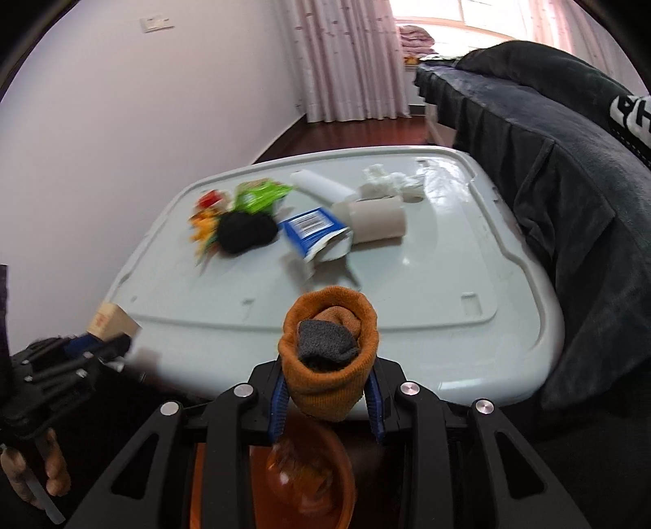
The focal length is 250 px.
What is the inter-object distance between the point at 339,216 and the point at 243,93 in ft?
4.25

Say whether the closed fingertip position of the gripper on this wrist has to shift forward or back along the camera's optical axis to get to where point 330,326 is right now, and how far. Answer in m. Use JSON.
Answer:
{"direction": "back", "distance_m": 0.031}

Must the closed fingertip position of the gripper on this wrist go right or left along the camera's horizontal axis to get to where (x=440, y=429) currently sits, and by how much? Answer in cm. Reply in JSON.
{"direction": "right", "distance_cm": 3.1}

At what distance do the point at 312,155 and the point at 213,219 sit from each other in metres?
0.25

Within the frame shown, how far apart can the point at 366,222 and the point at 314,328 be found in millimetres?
175

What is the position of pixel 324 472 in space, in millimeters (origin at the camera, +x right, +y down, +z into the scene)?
(-8, 332, 345)

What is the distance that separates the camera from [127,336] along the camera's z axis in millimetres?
157

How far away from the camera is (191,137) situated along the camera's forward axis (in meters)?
0.77

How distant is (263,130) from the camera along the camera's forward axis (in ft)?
4.18

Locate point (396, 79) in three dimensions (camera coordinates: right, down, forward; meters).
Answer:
(0.508, -1.518, 1.362)

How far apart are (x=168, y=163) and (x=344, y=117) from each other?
1498mm

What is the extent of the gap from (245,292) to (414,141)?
4.967 feet

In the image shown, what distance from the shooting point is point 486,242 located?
0.814 feet

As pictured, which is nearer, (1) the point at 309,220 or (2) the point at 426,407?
(2) the point at 426,407

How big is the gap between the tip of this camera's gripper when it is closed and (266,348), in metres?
0.11

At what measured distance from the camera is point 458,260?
0.24m

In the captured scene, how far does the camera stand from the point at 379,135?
145.5cm

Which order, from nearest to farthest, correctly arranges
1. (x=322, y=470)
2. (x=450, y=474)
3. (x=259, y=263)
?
(x=450, y=474), (x=259, y=263), (x=322, y=470)

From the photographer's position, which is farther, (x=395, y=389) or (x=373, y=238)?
(x=373, y=238)

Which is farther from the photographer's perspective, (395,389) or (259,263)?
(259,263)

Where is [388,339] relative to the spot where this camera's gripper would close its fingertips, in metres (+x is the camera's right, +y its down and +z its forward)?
(0.049, 0.011, 0.074)

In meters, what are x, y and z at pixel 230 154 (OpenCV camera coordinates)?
(-0.474, -0.618, 1.032)

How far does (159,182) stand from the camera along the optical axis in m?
0.67

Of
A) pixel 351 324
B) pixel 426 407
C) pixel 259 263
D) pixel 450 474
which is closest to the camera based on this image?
pixel 450 474

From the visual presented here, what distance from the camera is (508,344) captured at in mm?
171

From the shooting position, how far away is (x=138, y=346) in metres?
0.24

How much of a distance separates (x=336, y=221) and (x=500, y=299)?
17.7cm
